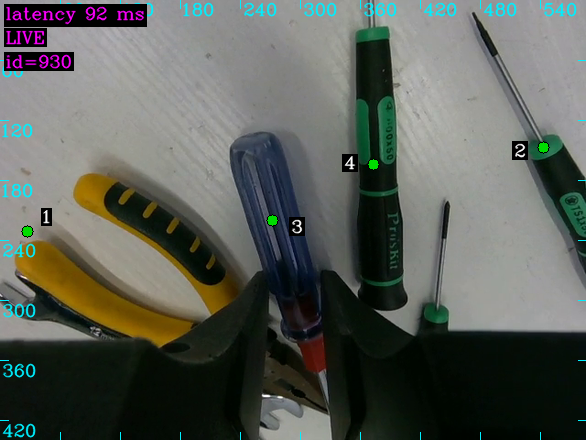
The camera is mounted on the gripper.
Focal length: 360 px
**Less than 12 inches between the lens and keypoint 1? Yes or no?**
yes

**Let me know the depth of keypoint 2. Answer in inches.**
4.7 inches

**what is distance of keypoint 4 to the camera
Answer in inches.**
4.6 inches

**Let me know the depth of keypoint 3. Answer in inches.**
4.9 inches

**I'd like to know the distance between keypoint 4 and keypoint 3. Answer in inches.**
1.5 inches

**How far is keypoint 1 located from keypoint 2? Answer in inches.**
7.5 inches

